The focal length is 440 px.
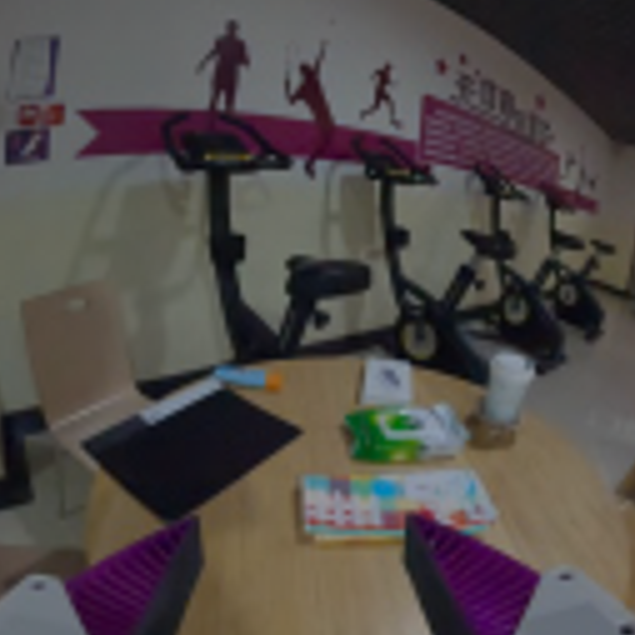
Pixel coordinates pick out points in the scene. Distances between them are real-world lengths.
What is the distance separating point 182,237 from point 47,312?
103.7cm

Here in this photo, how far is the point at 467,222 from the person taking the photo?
3.57m

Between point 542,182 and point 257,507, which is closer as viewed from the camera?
point 257,507

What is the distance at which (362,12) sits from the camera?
221.7 centimetres

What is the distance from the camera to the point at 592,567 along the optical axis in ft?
1.56

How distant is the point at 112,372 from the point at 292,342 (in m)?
0.68

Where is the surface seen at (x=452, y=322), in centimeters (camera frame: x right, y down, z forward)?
(74.2, 1.7, 233.2)

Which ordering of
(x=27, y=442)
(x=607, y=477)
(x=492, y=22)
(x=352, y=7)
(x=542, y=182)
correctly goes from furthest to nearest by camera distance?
(x=542, y=182), (x=492, y=22), (x=352, y=7), (x=607, y=477), (x=27, y=442)

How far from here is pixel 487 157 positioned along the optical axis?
11.477 ft

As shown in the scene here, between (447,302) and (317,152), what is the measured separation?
1130 mm

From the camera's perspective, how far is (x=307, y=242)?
264.0 cm

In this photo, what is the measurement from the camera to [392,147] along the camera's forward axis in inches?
105.16

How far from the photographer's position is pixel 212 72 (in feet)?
6.13

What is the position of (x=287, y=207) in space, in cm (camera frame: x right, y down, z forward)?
(-16.8, -63.4, 245.5)

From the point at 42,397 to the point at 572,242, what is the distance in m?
3.40

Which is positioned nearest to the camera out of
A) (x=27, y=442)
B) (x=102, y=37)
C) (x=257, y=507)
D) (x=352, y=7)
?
(x=257, y=507)

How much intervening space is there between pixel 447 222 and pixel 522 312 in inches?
37.42

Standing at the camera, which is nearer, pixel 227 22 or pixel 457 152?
pixel 227 22

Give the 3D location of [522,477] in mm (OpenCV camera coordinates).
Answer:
(373, 279, 689)

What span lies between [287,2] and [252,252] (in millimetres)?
1476

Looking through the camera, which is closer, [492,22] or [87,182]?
[87,182]

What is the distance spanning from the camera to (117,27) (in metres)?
1.48

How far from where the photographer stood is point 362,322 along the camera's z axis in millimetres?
3156
